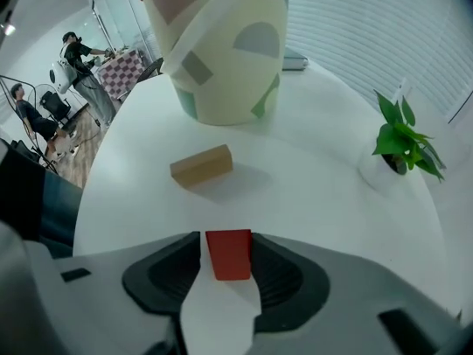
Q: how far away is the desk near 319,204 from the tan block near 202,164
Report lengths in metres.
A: 0.125 metres
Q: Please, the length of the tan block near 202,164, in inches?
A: 2.4 inches
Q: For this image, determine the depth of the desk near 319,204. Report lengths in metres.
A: 0.116 metres
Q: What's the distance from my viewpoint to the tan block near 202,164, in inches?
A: 4.8 inches
